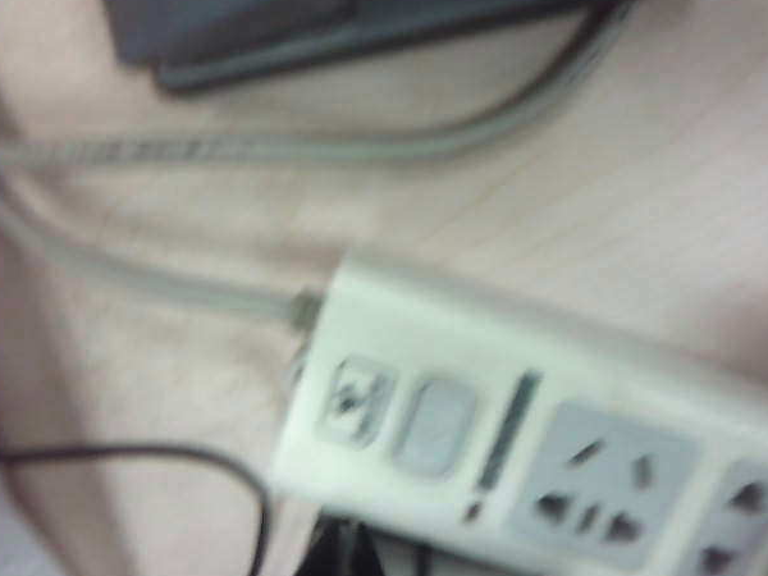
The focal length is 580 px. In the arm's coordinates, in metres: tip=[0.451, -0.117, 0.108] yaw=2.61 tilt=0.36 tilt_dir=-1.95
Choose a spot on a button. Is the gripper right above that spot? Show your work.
Button: pixel (434, 428)
Where the gripper would land: (371, 447)
Gap right in the picture ≈ 0.013 m
Gap up in the picture ≈ 0.005 m
Picture right, in the arm's axes = (cos(yaw), sin(yaw)) = (cos(2.61), sin(2.61)) = (-0.862, 0.507)
Picture up, in the arm's axes = (-sin(yaw), cos(yaw)) = (-0.507, -0.862)
Move = gap right × picture right + gap up × picture up = 0.013 × (-0.862, 0.507) + 0.005 × (-0.507, -0.862) = (-0.014, 0.002) m
Goal = tip + move = (0.451, -0.117) + (-0.014, 0.002) = (0.437, -0.115) m
Length of the move = √((-0.014)² + 0.002²) = 0.014 m
Lined up (within 0.02 m)? 0.014 < 0.02, so yes
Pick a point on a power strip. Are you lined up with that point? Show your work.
Power strip: pixel (521, 453)
Where the gripper would land: (371, 447)
Gap right in the picture ≈ 0.033 m
Gap up in the picture ≈ 0.000 m
Picture right, in the arm's axes = (cos(yaw), sin(yaw)) = (cos(2.61), sin(2.61)) = (-0.862, 0.507)
Picture up, in the arm's axes = (-sin(yaw), cos(yaw)) = (-0.507, -0.862)
Move = gap right × picture right + gap up × picture up = 0.033 × (-0.862, 0.507) + 0.000 × (-0.507, -0.862) = (-0.028, 0.017) m
Goal = tip + move = (0.451, -0.117) + (-0.028, 0.017) = (0.423, -0.100) m
Length of the move = √((-0.028)² + 0.017²) = 0.033 m
Lined up (within 0.02 m)? 0.033 ≥ 0.02, so no
